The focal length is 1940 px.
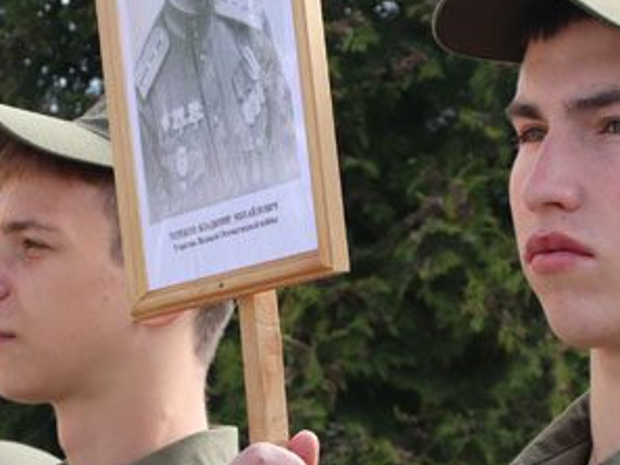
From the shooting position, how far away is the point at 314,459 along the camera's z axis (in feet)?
8.51

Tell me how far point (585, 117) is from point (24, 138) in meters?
1.38

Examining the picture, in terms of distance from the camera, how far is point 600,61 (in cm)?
249

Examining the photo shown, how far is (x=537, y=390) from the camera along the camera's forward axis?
7514mm

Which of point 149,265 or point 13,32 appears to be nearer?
point 149,265

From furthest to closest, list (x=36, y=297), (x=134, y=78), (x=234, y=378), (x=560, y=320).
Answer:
(x=234, y=378), (x=36, y=297), (x=134, y=78), (x=560, y=320)

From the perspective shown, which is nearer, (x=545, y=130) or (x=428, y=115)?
(x=545, y=130)

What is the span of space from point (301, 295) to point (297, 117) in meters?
4.95

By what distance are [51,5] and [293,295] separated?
2.06 m

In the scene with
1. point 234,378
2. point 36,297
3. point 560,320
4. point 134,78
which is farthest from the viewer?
point 234,378

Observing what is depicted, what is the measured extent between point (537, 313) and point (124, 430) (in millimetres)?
4114

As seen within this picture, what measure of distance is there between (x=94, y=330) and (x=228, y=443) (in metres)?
0.33

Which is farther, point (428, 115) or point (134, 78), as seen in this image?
point (428, 115)

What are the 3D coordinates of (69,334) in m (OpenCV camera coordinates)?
(-0.44, 0.19, 3.57)

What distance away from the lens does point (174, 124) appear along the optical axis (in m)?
2.81

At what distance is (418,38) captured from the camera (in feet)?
25.7

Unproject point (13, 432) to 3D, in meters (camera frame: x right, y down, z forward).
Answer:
(-1.30, 0.88, 8.48)

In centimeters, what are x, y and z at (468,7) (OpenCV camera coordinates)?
(22, -31, 267)

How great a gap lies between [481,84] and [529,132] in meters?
4.95

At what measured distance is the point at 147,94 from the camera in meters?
2.87

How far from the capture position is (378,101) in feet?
25.7

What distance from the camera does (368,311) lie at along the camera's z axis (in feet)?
24.8

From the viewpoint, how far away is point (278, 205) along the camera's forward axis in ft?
8.59
